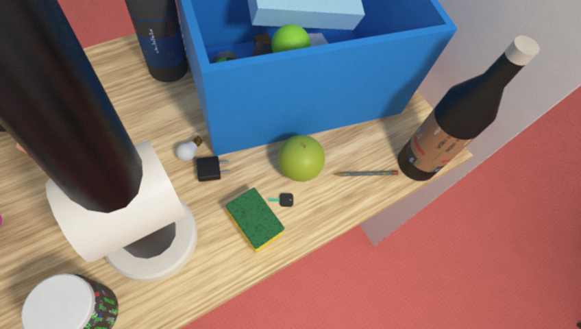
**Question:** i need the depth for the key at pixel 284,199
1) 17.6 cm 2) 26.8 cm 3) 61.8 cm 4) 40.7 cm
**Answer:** 3

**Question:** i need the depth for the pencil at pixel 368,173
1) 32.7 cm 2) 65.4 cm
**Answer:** 2

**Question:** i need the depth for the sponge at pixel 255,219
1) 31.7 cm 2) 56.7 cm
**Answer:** 2

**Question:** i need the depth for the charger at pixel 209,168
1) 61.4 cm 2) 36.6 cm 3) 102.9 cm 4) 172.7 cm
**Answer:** 1

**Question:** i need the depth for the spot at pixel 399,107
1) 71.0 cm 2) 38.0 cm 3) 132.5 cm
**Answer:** 1

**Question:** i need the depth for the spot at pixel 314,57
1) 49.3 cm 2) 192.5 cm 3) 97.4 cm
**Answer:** 1

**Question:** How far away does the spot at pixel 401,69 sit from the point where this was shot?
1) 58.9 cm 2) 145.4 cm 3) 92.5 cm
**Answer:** 1

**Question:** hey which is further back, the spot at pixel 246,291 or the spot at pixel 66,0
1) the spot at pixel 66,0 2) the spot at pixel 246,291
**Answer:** 1

